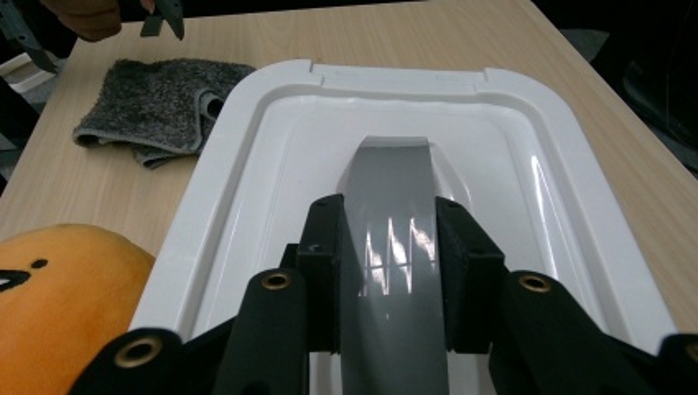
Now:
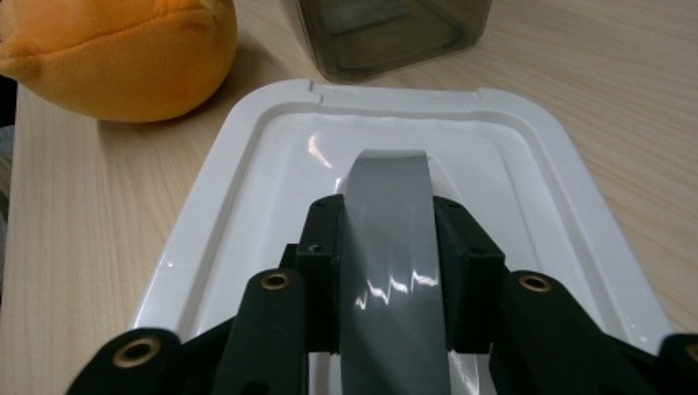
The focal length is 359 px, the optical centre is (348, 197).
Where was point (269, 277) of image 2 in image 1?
on the gripper
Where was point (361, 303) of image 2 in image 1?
moved
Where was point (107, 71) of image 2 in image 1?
out of view
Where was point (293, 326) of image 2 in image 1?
on the gripper
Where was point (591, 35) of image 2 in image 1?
out of view
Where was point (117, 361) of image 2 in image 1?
on the gripper
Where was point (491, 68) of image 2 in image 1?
out of view
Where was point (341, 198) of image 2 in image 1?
on the gripper
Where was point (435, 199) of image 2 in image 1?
on the gripper
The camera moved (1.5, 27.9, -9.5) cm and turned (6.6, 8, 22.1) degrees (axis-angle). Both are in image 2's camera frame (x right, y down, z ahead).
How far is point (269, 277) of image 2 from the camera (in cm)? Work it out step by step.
In image 1: it moves with the camera, so can't triangulate
Depth by eye ≈ 6.8 cm
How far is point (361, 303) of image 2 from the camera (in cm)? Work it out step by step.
In image 1: it moved, so can't triangulate
Depth by eye ≈ 7.7 cm
